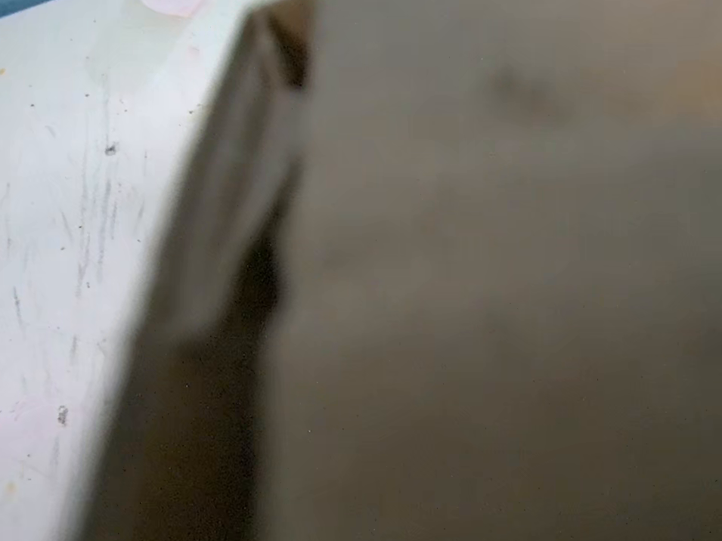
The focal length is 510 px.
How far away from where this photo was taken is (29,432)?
0.766ft

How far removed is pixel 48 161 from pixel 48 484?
167 mm

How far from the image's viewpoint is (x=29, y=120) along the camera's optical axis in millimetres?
327

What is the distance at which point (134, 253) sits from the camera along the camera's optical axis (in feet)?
0.866

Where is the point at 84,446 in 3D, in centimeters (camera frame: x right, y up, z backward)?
(-11.8, -7.2, -22.4)

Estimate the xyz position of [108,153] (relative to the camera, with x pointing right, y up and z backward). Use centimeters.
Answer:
(-13.1, 5.4, -30.0)

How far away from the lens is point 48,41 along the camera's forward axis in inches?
13.93

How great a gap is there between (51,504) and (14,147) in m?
0.193

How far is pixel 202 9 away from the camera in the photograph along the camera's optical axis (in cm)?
33.3

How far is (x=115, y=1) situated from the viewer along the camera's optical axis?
355 millimetres

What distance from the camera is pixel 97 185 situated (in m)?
0.291

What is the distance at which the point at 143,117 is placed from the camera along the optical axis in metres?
0.305

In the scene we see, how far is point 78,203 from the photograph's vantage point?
11.37 inches

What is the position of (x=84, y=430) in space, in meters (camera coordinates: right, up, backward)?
(-0.119, -0.066, -0.227)
